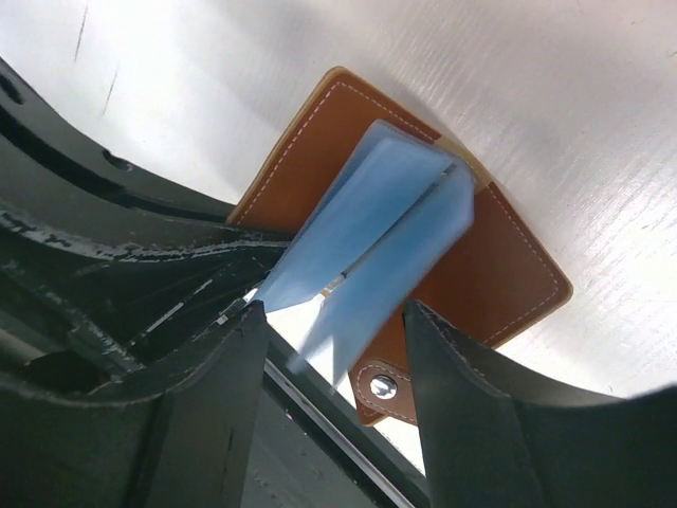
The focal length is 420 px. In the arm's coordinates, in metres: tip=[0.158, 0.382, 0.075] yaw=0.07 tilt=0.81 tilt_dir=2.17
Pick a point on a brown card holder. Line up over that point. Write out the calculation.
Brown card holder: at (497, 280)
Going straight down, the gripper lands at: (368, 283)
Error right in the picture ~ 0.049 m
Error up in the picture ~ 0.005 m
Picture right, in the arm's axes = (cos(yaw), sin(yaw)) = (cos(0.07), sin(0.07)) = (0.998, 0.070)
Picture up, in the arm's axes = (-sin(yaw), cos(yaw)) = (-0.070, 0.998)
Move = error right * picture right + error up * picture up = 0.049 * (0.998, 0.070) + 0.005 * (-0.070, 0.998) = (0.049, 0.008) m
Goal = tip + move = (0.158, 0.382) + (0.049, 0.008) = (0.207, 0.390) m
Distance to move = sqrt(0.049**2 + 0.008**2) = 0.050 m
Lined up to begin with (within 0.02 m)? 0.050 >= 0.02, so no
